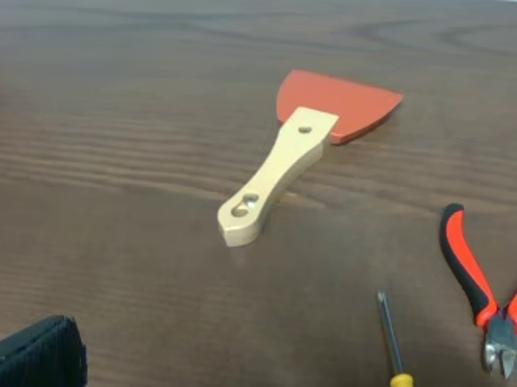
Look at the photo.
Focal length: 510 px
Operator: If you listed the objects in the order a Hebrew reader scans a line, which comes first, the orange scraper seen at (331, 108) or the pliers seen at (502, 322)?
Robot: the pliers
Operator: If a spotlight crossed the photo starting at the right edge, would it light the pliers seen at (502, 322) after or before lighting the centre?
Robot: before
